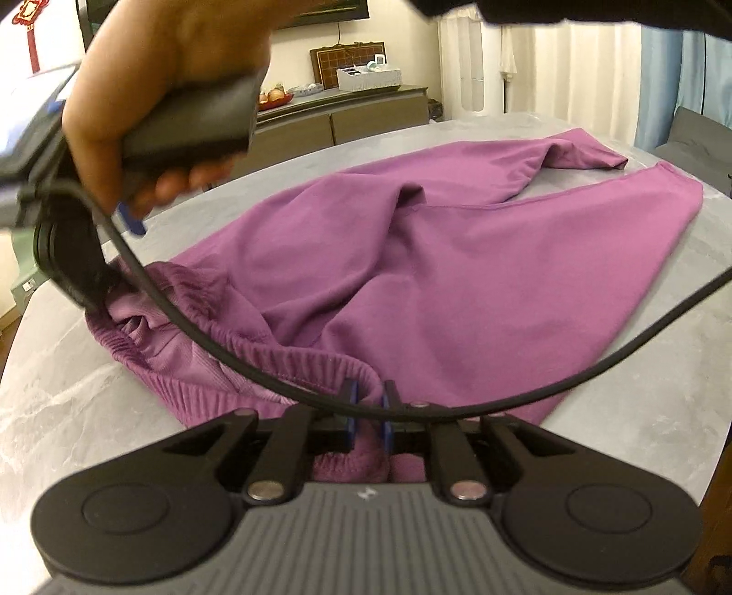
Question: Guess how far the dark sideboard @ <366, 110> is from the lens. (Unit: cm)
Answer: 138.7 centimeters.

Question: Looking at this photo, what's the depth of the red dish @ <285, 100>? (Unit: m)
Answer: 1.298 meters.

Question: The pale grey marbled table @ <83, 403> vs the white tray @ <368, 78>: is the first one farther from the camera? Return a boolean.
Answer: False

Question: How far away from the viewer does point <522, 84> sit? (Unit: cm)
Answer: 159.3 centimeters.

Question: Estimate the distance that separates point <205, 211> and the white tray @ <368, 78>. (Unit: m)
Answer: 1.296 meters.

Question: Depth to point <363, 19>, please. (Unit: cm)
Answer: 140.4 centimeters.

